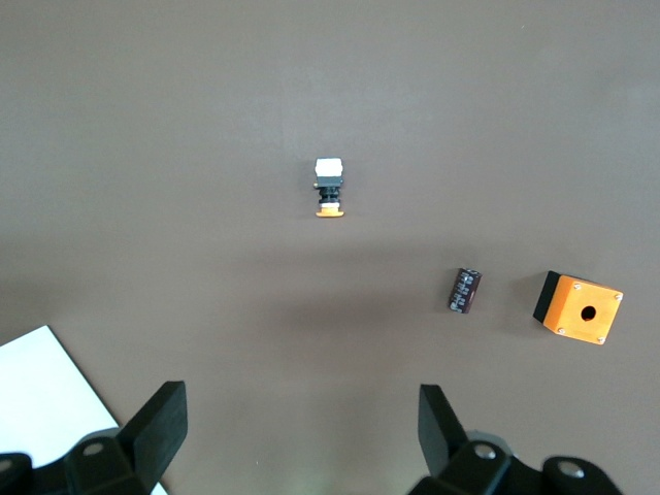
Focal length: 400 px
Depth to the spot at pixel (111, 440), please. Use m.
About 0.124 metres
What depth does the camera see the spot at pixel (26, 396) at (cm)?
About 52.2 centimetres
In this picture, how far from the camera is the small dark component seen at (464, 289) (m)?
About 0.573 metres
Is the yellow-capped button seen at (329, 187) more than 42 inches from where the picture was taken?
No
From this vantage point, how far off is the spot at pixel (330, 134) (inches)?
About 21.9 inches
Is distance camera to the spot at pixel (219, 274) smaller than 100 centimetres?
Yes
